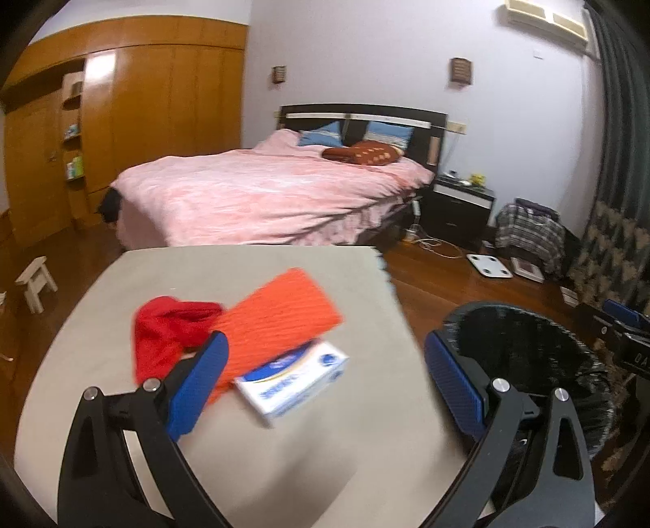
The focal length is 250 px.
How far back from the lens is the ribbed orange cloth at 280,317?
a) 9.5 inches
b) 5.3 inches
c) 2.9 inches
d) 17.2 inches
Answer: a
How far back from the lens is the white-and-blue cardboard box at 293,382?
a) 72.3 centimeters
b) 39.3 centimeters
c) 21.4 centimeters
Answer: c
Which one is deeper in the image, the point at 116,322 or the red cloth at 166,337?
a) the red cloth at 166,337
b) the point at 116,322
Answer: b
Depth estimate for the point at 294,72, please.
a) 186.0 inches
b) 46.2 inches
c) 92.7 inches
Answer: c
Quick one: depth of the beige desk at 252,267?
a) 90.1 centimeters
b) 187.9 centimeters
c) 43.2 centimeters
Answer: c
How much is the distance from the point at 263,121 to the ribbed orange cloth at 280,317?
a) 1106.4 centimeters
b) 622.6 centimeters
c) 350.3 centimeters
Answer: c
